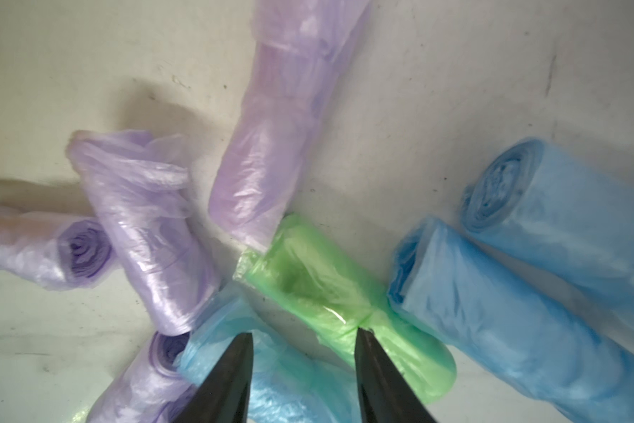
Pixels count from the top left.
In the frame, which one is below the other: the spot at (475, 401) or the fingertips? The spot at (475, 401).
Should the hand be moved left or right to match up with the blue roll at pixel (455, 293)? Right.
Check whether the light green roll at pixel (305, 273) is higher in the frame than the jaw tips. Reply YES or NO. YES.
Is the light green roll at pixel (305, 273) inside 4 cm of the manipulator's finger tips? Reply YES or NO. YES.
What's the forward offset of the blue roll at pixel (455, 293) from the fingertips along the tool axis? Around 0.8 cm.
